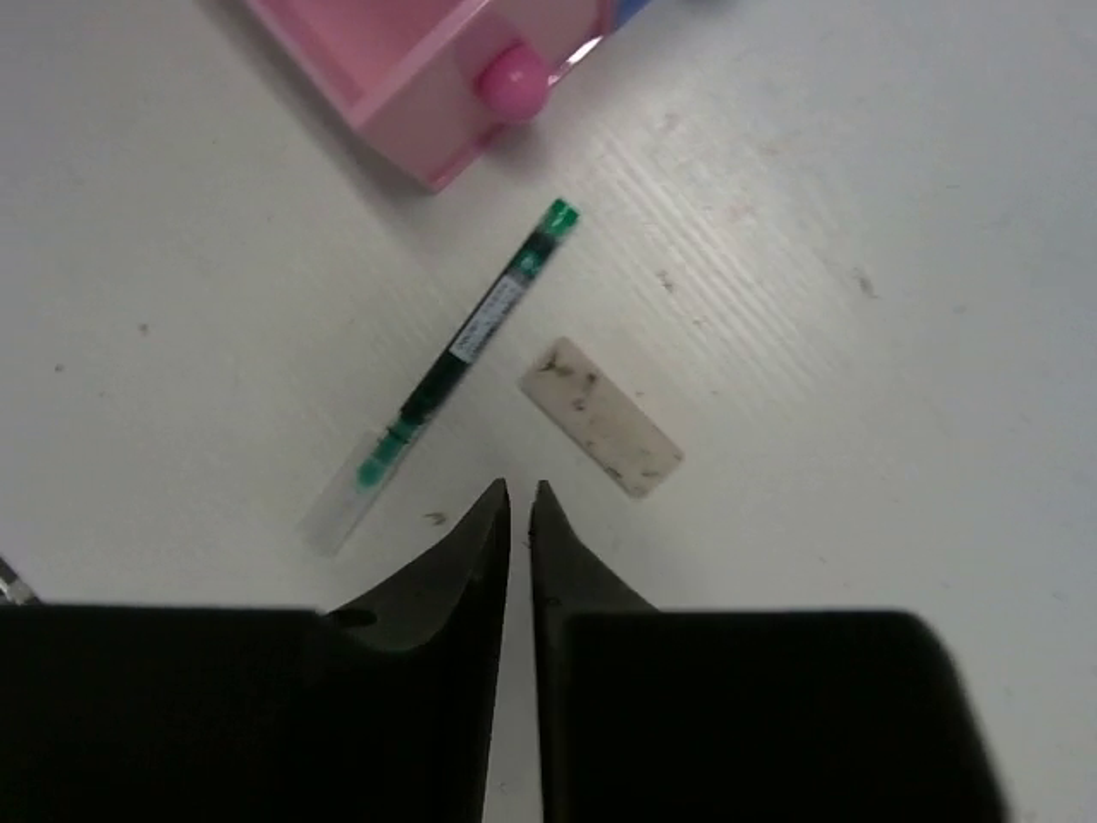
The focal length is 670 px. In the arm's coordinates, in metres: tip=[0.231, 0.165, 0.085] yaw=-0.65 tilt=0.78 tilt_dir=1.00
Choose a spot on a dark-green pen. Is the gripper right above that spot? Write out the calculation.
Dark-green pen: pixel (449, 369)
Spot straight below the gripper: (548, 446)
Error right in the picture ~ -0.031 m
Error up in the picture ~ 0.026 m
Picture right, in the arm's axes = (cos(yaw), sin(yaw)) = (cos(-0.65), sin(-0.65)) = (0.796, -0.605)
Picture up, in the arm's axes = (-sin(yaw), cos(yaw)) = (0.605, 0.796)
Move = error right * picture right + error up * picture up = -0.031 * (0.796, -0.605) + 0.026 * (0.605, 0.796) = (-0.009, 0.039) m
New position = tip + move = (0.231, 0.165) + (-0.009, 0.039) = (0.222, 0.204) m
Length of the move = sqrt((-0.009)**2 + 0.039**2) = 0.040 m
Lined up (within 0.02 m)? 0.040 >= 0.02, so no
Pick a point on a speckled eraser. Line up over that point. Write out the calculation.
Speckled eraser: pixel (600, 417)
Spot straight below the gripper: (548, 446)
Error right in the picture ~ 0.017 m
Error up in the picture ~ 0.011 m
Picture right, in the arm's axes = (cos(yaw), sin(yaw)) = (cos(-0.65), sin(-0.65)) = (0.796, -0.605)
Picture up, in the arm's axes = (-sin(yaw), cos(yaw)) = (0.605, 0.796)
Move = error right * picture right + error up * picture up = 0.017 * (0.796, -0.605) + 0.011 * (0.605, 0.796) = (0.020, -0.002) m
New position = tip + move = (0.231, 0.165) + (0.020, -0.002) = (0.251, 0.163) m
Length of the move = sqrt(0.020**2 + (-0.002)**2) = 0.02010 m
Already lined up (within 0.02 m)? 0.02010 >= 0.02, so no
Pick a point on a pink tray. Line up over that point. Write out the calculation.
Pink tray: pixel (412, 67)
Spot straight below the gripper: (548, 446)
Error right in the picture ~ -0.023 m
Error up in the picture ~ 0.091 m
Picture right, in the arm's axes = (cos(yaw), sin(yaw)) = (cos(-0.65), sin(-0.65)) = (0.796, -0.605)
Picture up, in the arm's axes = (-sin(yaw), cos(yaw)) = (0.605, 0.796)
Move = error right * picture right + error up * picture up = -0.023 * (0.796, -0.605) + 0.091 * (0.605, 0.796) = (0.037, 0.086) m
New position = tip + move = (0.231, 0.165) + (0.037, 0.086) = (0.268, 0.251) m
Length of the move = sqrt(0.037**2 + 0.086**2) = 0.094 m
Already lined up (within 0.02 m)? 0.094 >= 0.02, so no
